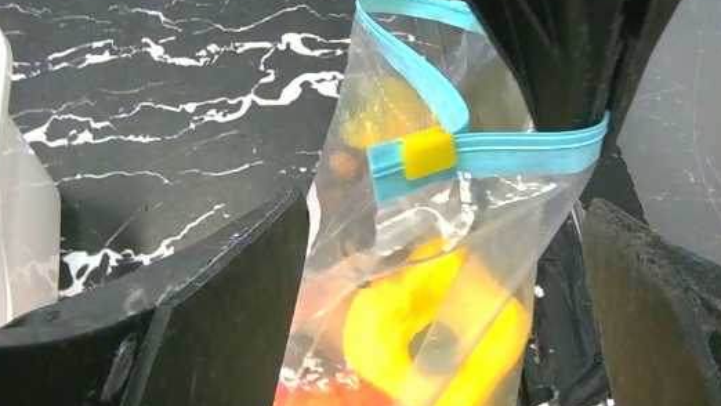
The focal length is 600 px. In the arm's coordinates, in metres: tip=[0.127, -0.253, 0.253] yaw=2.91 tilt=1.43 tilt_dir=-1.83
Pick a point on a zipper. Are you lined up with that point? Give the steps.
Zipper: pixel (504, 145)
Going straight down, the gripper lands at: (368, 381)
Gap right in the image ~ 0.014 m
Gap up in the image ~ 0.018 m
Image right, in the arm's axes = (cos(yaw), sin(yaw)) = (cos(2.91), sin(2.91)) = (-0.973, 0.230)
Image up, in the arm's axes = (-sin(yaw), cos(yaw)) = (-0.230, -0.973)
Move = gap right * image right + gap up * image up = 0.014 * (-0.973, 0.230) + 0.018 * (-0.230, -0.973) = (-0.018, -0.014) m
New position = tip + move = (0.127, -0.253) + (-0.018, -0.014) = (0.109, -0.267) m
Distance to move = sqrt((-0.018)**2 + (-0.014)**2) = 0.023 m
Lined up (within 0.02 m)? 0.023 >= 0.02, so no
